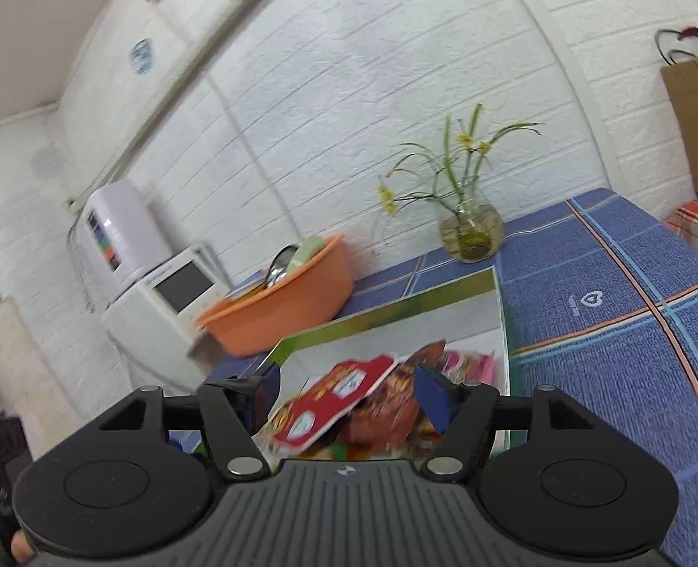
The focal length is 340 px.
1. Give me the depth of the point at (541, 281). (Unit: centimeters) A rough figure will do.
36 cm
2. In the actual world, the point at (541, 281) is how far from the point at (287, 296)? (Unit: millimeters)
385 mm
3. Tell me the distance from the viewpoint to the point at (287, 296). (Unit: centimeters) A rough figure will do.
56 cm
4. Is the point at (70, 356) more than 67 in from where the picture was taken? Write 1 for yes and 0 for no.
0
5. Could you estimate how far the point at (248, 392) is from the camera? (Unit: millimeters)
98 mm
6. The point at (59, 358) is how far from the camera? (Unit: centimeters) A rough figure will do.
83 cm
